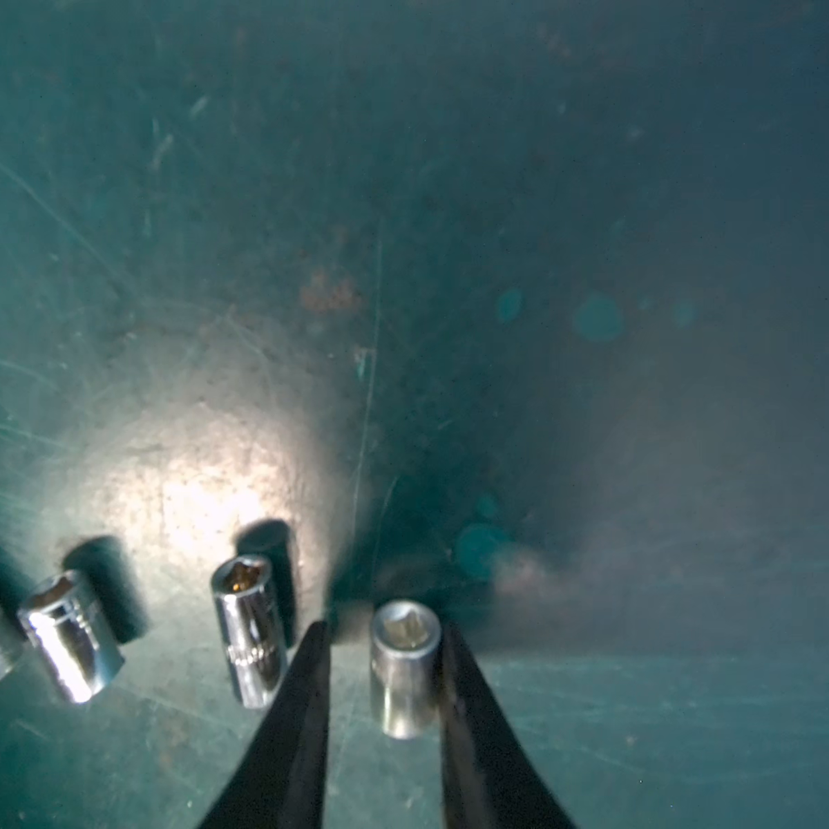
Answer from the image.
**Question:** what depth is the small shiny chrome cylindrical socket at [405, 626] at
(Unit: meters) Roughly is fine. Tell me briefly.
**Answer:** Estimated at 0.09 metres.

